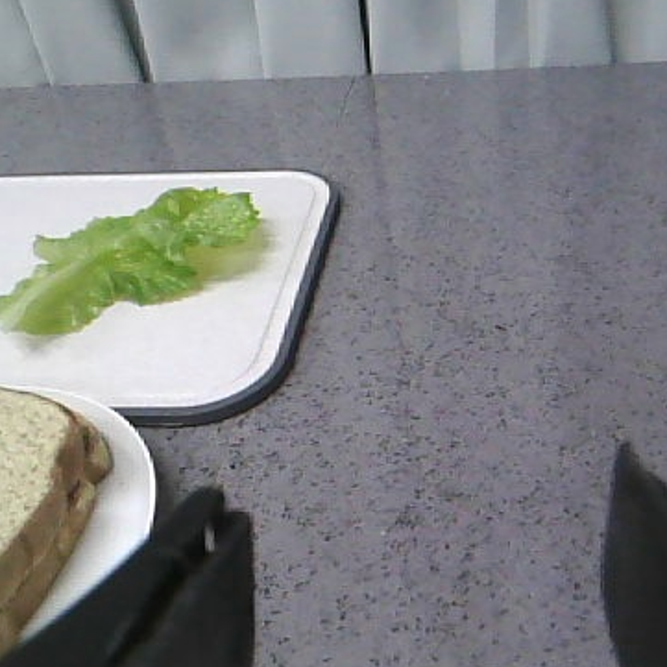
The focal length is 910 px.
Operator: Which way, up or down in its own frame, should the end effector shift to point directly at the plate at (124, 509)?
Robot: down
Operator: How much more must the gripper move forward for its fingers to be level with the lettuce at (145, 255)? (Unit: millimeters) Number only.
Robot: 379
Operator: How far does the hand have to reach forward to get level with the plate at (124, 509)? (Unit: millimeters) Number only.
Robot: 215
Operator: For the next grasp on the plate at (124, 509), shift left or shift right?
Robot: left
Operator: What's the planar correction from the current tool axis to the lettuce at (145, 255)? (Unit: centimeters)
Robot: 14.9 left, then 8.3 down
